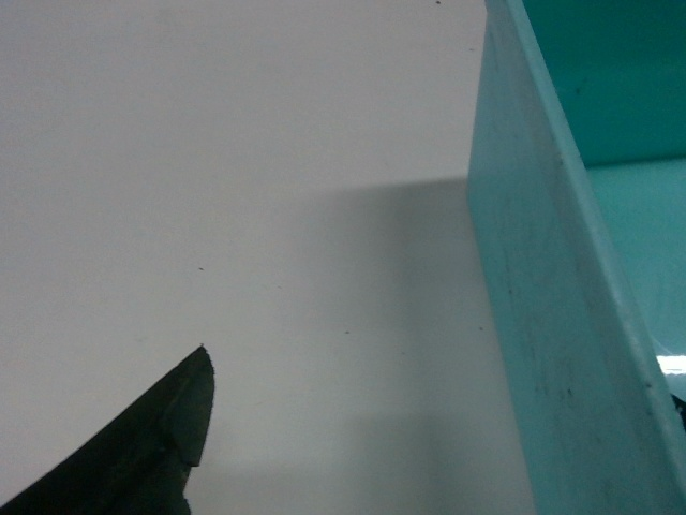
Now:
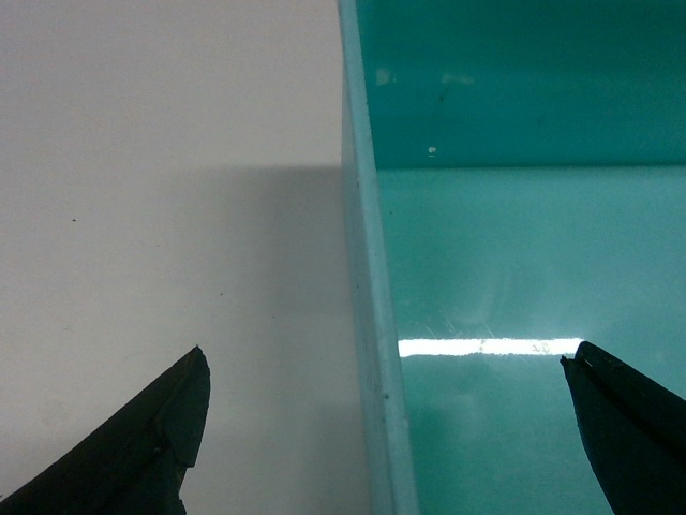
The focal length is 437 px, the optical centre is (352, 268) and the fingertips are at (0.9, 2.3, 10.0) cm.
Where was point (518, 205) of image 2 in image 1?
[665, 200]
